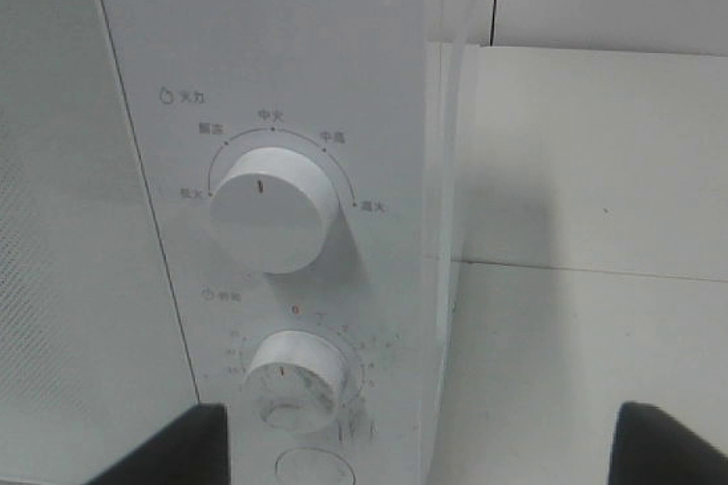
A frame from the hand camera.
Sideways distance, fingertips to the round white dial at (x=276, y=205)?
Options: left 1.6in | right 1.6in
left 1.6in
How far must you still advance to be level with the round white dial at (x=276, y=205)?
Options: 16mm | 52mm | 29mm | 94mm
94mm
